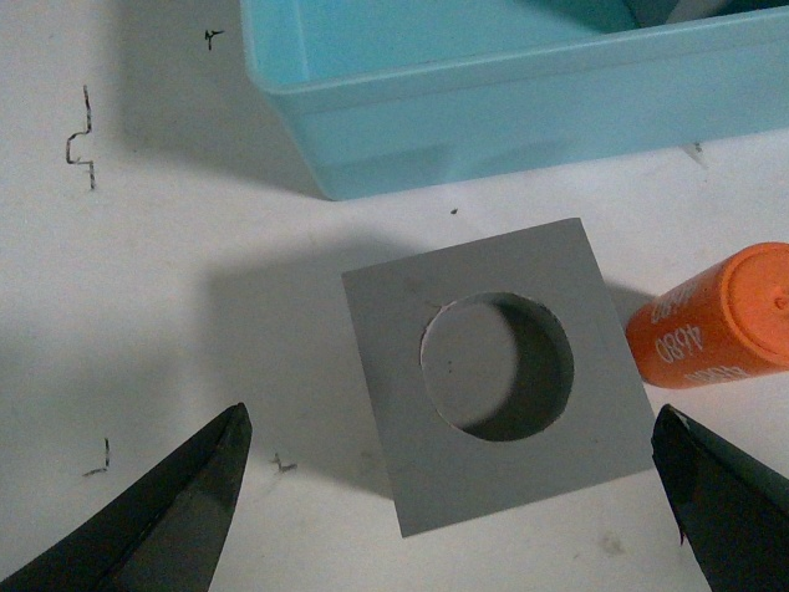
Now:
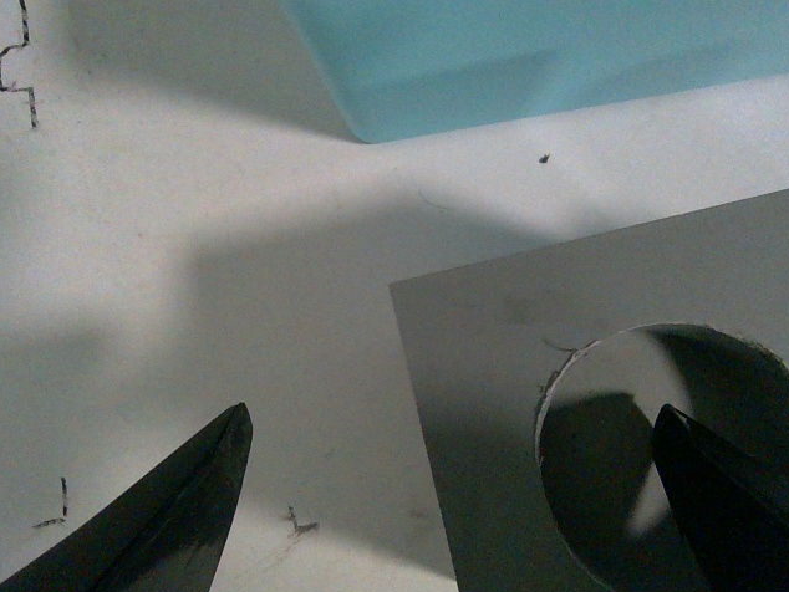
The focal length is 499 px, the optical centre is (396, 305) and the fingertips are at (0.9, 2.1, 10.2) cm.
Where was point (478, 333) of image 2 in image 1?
[390, 299]
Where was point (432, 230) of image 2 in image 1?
[378, 258]
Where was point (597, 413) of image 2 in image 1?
[462, 347]
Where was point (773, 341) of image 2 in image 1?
[546, 299]
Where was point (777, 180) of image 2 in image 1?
[600, 217]
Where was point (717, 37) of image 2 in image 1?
[552, 136]
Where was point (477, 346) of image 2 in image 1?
[389, 306]
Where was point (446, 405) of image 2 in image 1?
[372, 340]
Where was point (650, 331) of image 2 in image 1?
[490, 302]
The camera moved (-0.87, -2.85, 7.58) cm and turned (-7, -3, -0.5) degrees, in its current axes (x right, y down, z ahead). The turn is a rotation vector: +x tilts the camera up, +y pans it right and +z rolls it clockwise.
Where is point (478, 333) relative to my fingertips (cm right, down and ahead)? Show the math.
In image 1: (390, 299)
Lens distortion: small
With the camera's turn undone = (390, 299) rotated by (7, 3, 0.5) degrees = (417, 238)
Shift in y = 238 − 333 = -95 px
Pixels from centre = 238 − 305 = -67 px
Depth = (focal length × move down − pixels from centre × move ahead) ÷ shift = (499 × (-2.85) − (-67) × 7.58) ÷ (-95) = (-1422.15 − (-507.86)) ÷ (-95) = -914.29 ÷ (-95) = 9.6 cm
Right of the camera = (x − centre x) × depth ÷ focal length = (478 − 396) × 9.6 ÷ 499 = 1.6 cm
Down from the camera = (y − centre y) × depth ÷ focal length = (333 − 305) × 9.6 ÷ 499 = 0.5 cm
From the fingertips = (right, down, depth) − fingertips = (1.6, 0.5, 9.6) − (0.9, 2.1, 10.2) = (0.7, -1.6, -0.6) cm
Between the fingers? maybe
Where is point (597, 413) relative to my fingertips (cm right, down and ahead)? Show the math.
In image 1: (462, 347)
Lens distortion: small
With the camera's turn undone = (462, 347) rotated by (7, 3, 0.5) degrees = (488, 287)
Shift in y = 287 − 413 = -126 px
Pixels from centre = 287 − 305 = -18 px
Depth = (focal length × move down − pixels from centre × move ahead) ÷ shift = (499 × (-2.85) − (-18) × 7.58) ÷ (-126) = (-1422.15 − (-136.44)) ÷ (-126) = -1285.71 ÷ (-126) = 10.2 cm
Right of the camera = (x − centre x) × depth ÷ focal length = (597 − 396) × 10.2 ÷ 499 = 4.1 cm
Down from the camera = (y − centre y) × depth ÷ focal length = (413 − 305) × 10.2 ÷ 499 = 2.2 cm
From the fingertips = (right, down, depth) − fingertips = (4.1, 2.2, 10.2) − (0.9, 2.1, 10.2) = (3.2, 0.1, 0.0) cm
Between the fingers? maybe
